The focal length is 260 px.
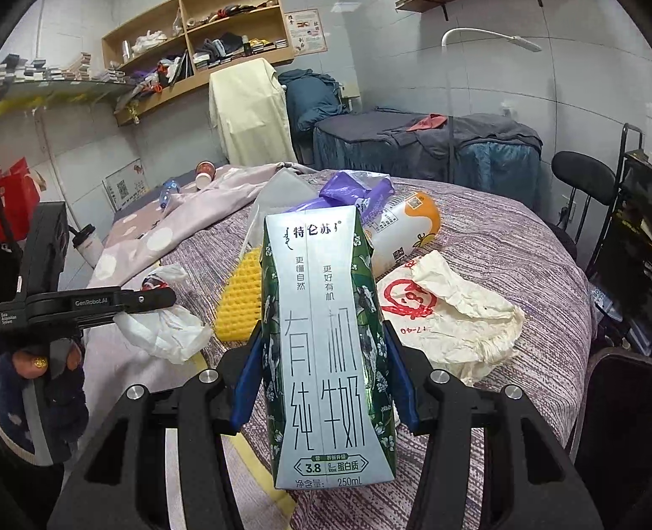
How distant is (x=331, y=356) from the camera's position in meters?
0.09

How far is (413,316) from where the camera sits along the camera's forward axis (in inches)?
8.11

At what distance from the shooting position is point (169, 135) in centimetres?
165.5

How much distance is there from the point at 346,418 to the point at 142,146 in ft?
7.89

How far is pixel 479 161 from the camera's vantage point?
65.0cm

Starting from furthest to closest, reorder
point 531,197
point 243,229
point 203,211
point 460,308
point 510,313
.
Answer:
point 531,197, point 203,211, point 243,229, point 460,308, point 510,313

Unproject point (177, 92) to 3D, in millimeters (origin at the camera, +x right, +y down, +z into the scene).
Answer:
(-1076, -1239, 1350)

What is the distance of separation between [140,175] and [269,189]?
2046 mm

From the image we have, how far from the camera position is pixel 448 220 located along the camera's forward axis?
307 millimetres

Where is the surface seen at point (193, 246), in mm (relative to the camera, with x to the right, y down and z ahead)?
(-271, -38, 486)

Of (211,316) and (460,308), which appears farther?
(211,316)

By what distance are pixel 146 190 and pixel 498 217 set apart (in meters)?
2.28

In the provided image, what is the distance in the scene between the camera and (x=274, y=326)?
0.321 ft

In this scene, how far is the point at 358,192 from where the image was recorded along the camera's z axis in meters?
0.28

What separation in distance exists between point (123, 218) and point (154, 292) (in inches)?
41.01

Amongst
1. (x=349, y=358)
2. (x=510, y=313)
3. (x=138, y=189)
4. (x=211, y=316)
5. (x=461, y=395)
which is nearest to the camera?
(x=461, y=395)

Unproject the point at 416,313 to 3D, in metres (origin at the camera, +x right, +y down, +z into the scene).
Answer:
(0.076, 0.041, 0.209)

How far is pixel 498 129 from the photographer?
0.70m

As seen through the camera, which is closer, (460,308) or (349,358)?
(349,358)

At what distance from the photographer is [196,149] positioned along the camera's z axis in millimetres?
1800

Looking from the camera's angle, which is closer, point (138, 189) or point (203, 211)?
point (203, 211)

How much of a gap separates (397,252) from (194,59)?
2028 millimetres

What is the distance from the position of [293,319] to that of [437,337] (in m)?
0.12
